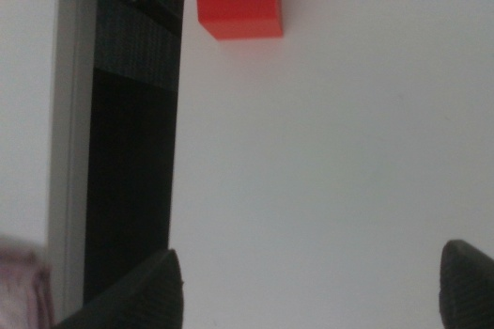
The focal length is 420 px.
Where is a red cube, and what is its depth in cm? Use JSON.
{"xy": [235, 19], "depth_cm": 28.7}
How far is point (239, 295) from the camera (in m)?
0.342
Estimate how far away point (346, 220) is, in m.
0.333
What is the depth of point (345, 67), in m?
0.327
